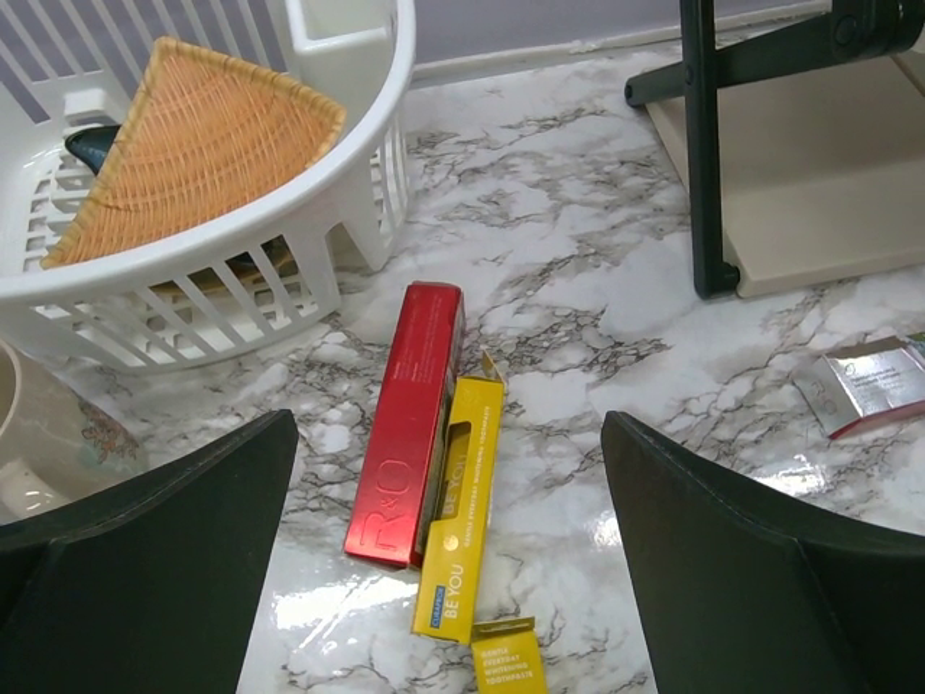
How broad is the open-flapped yellow carton near <444, 613> in cm?
~2.9 centimeters

how wide would u say the red carton near <399, 477> is
Answer in cm.
~4.4 centimeters

How long is the open-flapped yellow carton near <444, 613> in cm?
~17.8 centimeters

What is the distance between the open-flapped yellow carton near <444, 613> and the red carton near <399, 477>, measured point to point in cm?
~8.0 centimeters

Of the white basket near <72, 54> and the open-flapped yellow carton near <444, 613>, which has the smaller depth?
the open-flapped yellow carton

Can you tell how far the red carton near <399, 477> is from the camera in cm?
~34.1 centimeters

